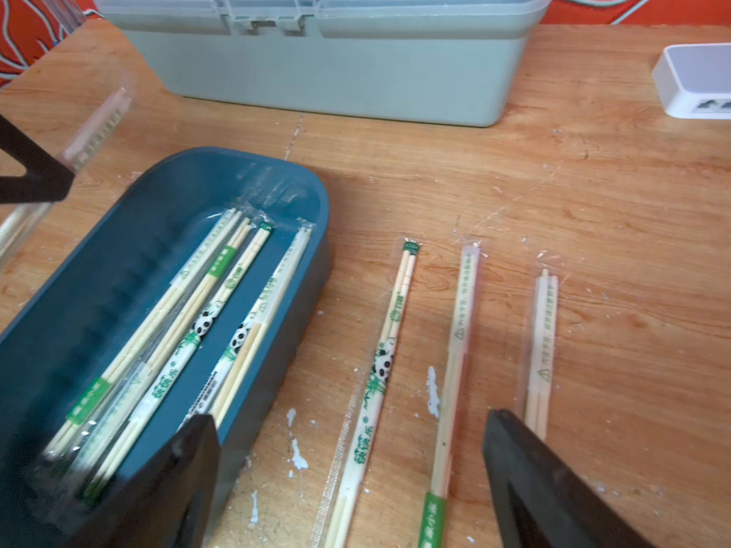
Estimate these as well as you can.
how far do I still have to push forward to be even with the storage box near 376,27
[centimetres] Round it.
24 centimetres
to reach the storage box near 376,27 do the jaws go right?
Yes
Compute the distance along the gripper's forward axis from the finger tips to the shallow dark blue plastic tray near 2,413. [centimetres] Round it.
8 centimetres
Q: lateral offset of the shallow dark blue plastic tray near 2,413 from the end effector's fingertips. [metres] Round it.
0.22 metres to the left
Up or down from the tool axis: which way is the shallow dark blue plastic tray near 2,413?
Down
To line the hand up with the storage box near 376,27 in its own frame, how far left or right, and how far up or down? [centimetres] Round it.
2 centimetres to the right, then 10 centimetres up
